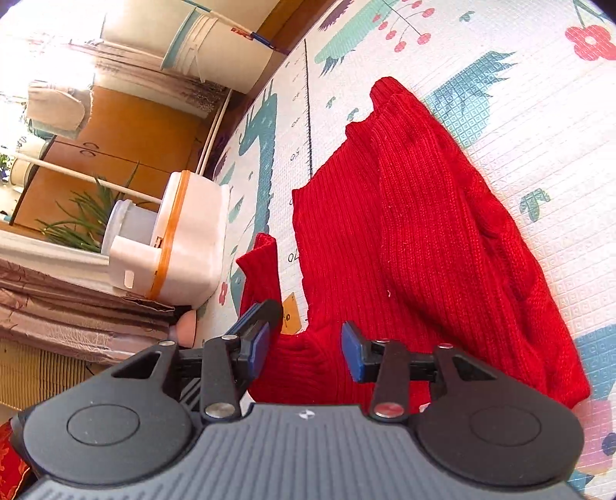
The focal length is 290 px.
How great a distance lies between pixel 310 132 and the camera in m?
0.467

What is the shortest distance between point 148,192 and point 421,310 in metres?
1.476

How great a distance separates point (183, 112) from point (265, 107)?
3.884 ft

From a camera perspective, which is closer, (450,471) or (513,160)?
(450,471)

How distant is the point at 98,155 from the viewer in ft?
3.858

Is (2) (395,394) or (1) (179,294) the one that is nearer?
(2) (395,394)

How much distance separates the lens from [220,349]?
0.280 feet

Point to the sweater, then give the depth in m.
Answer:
(424, 231), 0.190 m

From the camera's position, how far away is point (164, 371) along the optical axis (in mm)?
68

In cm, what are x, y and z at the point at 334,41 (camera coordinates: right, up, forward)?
(6.7, 48.0, 49.5)

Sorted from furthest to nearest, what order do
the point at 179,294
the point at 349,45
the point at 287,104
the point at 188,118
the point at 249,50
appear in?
the point at 188,118 → the point at 249,50 → the point at 179,294 → the point at 287,104 → the point at 349,45

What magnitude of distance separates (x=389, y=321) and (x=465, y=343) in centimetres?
8.0

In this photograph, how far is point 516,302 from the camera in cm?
12.9

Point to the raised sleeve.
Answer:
(258, 265)

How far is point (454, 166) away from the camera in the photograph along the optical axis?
0.616 ft

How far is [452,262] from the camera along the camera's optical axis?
16.1 centimetres

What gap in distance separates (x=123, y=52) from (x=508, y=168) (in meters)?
1.786

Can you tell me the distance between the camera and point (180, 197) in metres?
0.713

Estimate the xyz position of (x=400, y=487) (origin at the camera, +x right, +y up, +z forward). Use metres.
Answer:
(0.016, -0.038, 0.034)
